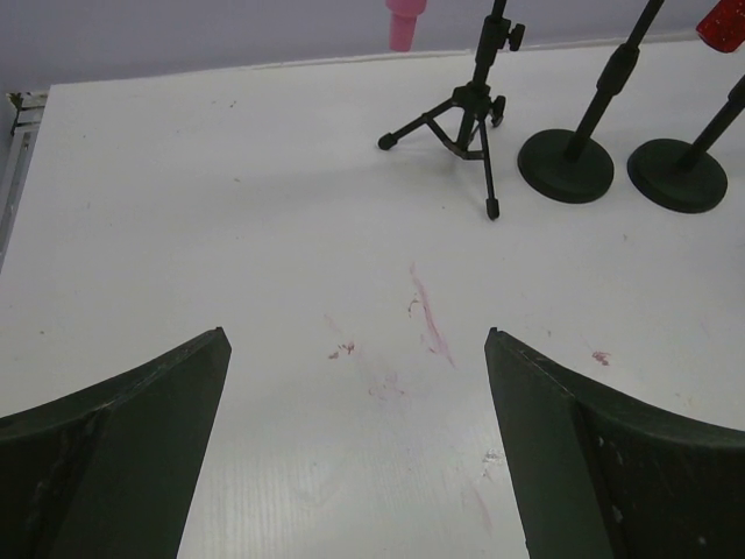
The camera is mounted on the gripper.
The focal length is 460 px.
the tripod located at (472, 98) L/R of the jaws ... Right.
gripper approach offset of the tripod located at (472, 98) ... 0.351 m.
